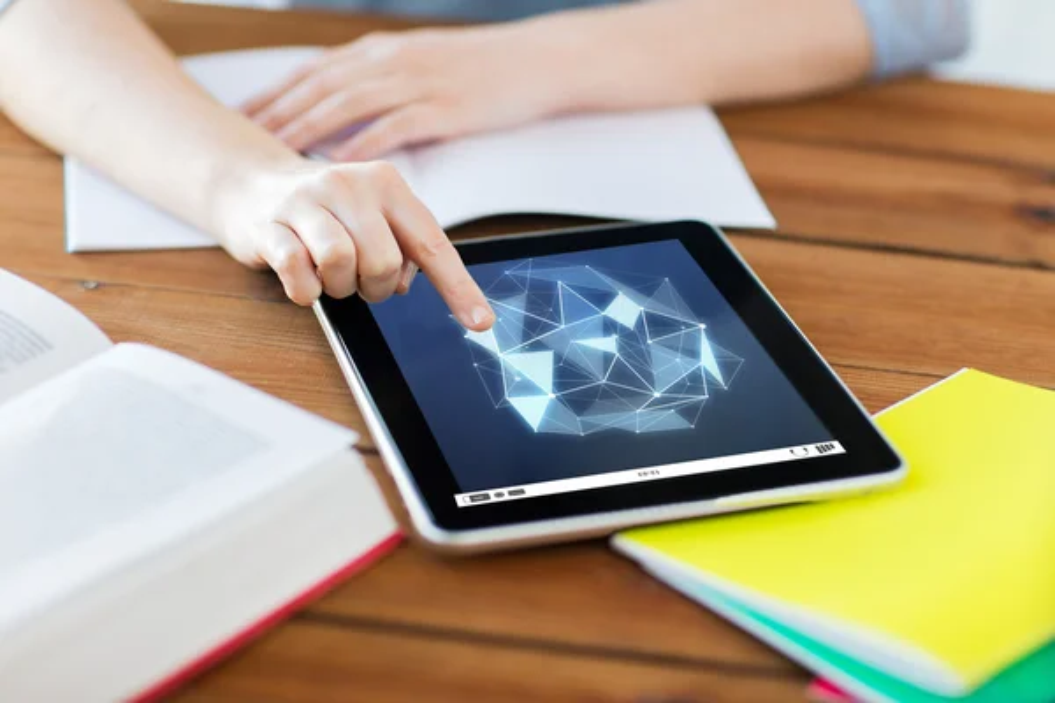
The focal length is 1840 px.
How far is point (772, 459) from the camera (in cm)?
72.2
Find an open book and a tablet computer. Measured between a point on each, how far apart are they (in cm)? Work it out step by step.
Open book: pixel (477, 169), depth ≈ 93.2 cm
Tablet computer: pixel (602, 391), depth ≈ 75.8 cm
Offset in the image plane ≈ 12.2 cm
Depth offset = 93.2 - 75.8 = 17.4 cm
Straight-line distance = √(offset in the image plane² + depth offset²) = √(12.2² + 17.4²) = 21.3 cm
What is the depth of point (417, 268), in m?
0.794
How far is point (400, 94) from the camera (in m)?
0.963
